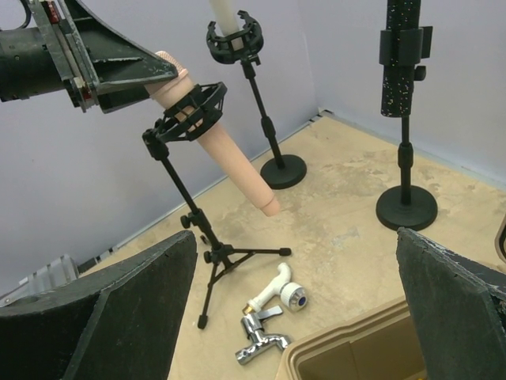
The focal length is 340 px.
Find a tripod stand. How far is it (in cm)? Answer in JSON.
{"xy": [285, 169], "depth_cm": 78.7}
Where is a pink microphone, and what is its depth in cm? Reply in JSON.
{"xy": [168, 93], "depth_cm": 36.2}
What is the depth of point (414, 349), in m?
0.380
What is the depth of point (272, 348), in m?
0.507
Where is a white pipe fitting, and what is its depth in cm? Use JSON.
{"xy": [282, 288], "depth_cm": 54.6}
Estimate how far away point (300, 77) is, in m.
0.926
